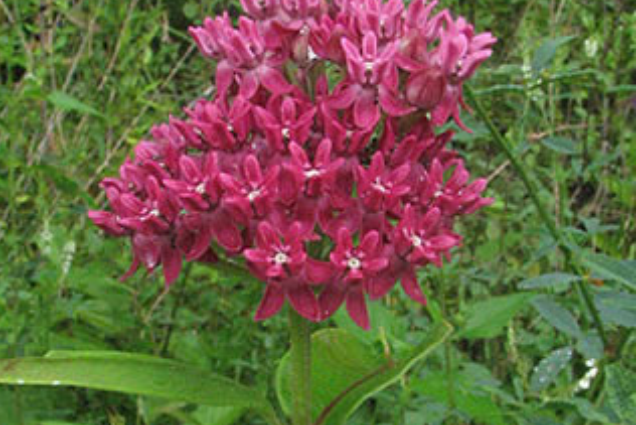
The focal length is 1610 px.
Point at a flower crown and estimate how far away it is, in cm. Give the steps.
Pixel: (310, 146)
Opposite edges: (129, 270), (467, 25)
Size in the image = √((467 − 129)² + (270 − 25)²) = 417 px
Actual size ≈ 8.6 cm
Distance from the camera = focal length × actual size ÷ size in the image = 1610 × 8.6 ÷ 417 = 33.2 cm
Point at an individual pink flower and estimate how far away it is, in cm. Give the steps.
Pixel: (353, 274)
Opposite edges: (331, 315), (371, 230)
Size in the image = √((371 − 331)² + (315 − 230)²) = 94 px
Actual size ≈ 1.9 cm
Distance from the camera = focal length × actual size ÷ size in the image = 1610 × 1.9 ÷ 94 = 32.5 cm
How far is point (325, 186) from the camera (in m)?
0.322
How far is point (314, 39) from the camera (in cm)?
33.0
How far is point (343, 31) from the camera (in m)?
0.330
